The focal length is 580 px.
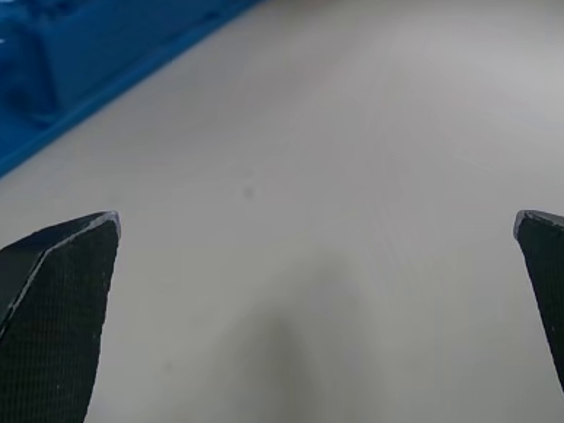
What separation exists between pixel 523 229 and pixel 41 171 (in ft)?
0.396

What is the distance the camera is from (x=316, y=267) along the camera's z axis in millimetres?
146

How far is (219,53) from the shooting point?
0.618ft

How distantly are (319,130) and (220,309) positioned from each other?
0.065 metres

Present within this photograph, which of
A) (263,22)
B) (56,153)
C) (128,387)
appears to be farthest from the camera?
(263,22)

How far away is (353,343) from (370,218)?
0.036m

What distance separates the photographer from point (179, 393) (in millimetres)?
124

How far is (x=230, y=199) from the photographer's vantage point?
155mm

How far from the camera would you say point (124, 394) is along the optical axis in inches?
4.81

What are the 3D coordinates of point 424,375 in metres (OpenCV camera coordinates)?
(0.032, 0.037, 0.133)

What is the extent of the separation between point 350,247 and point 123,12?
0.091 m

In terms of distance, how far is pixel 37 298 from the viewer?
2.73 inches

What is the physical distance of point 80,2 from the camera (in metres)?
0.144

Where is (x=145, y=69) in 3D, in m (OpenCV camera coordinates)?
(-0.043, -0.045, 0.177)

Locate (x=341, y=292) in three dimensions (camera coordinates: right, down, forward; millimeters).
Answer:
(14, 20, 143)

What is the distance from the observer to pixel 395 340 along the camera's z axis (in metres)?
0.137

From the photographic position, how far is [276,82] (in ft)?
0.602

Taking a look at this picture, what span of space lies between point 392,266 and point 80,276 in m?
0.087

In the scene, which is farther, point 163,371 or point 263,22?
point 263,22

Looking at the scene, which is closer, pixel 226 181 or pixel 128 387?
pixel 128 387

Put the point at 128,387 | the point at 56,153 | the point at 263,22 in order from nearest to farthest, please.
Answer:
the point at 128,387 < the point at 56,153 < the point at 263,22

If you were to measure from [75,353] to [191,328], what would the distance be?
0.179 feet

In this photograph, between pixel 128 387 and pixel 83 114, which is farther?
pixel 83 114
